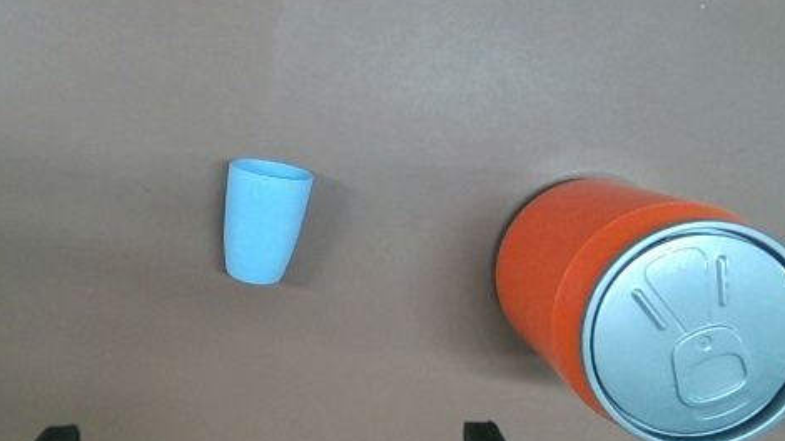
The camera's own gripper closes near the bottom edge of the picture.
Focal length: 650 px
Query: In your own frame, how far and which ways do you need to move to touch the cup seen at (x=269, y=191) in inches?
Result: 1 to the left, 1 up and 16 forward
Query: How far the fingers are from the orange can in inches?
Result: 15
